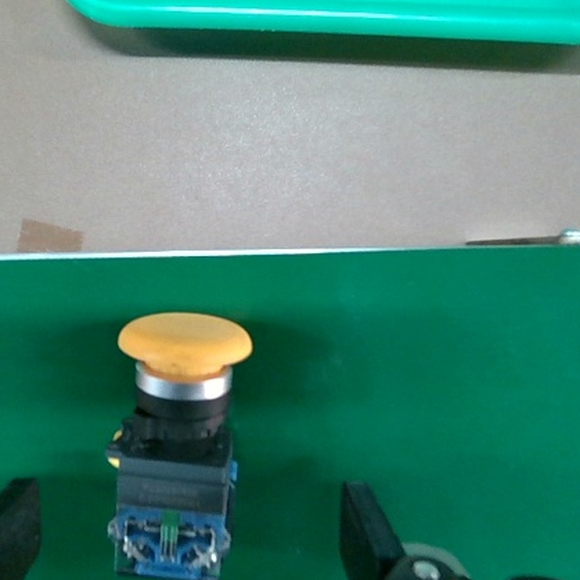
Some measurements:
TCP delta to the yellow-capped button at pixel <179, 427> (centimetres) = 0.4 to the left; 2.6 up; 1.1 back
